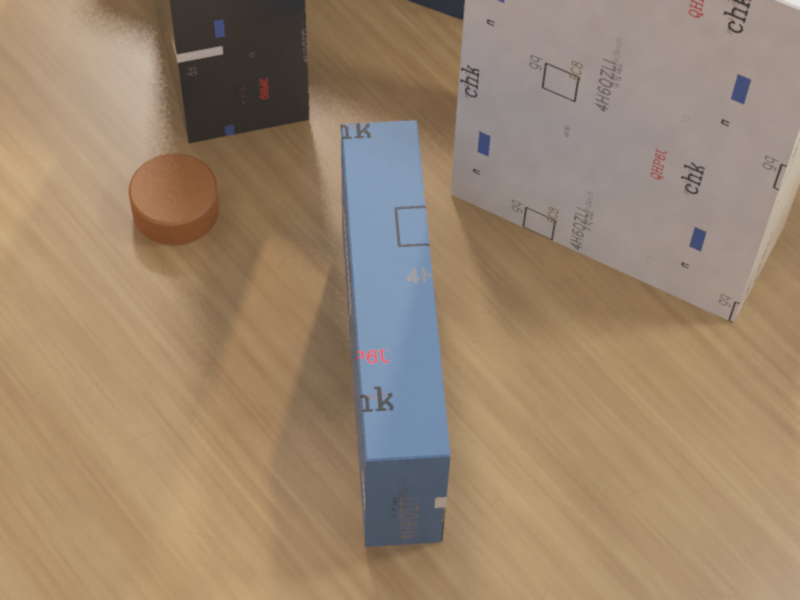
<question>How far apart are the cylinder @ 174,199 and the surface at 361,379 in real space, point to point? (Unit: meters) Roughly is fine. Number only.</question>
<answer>0.18</answer>
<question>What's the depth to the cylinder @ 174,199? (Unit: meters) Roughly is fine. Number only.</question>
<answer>0.90</answer>
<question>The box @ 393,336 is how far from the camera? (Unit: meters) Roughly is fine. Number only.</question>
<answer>0.78</answer>
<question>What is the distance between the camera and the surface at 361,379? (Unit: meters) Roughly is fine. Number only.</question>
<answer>0.77</answer>
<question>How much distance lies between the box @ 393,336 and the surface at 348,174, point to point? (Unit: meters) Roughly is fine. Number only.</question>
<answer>0.09</answer>
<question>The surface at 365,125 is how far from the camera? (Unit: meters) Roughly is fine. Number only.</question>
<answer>0.84</answer>
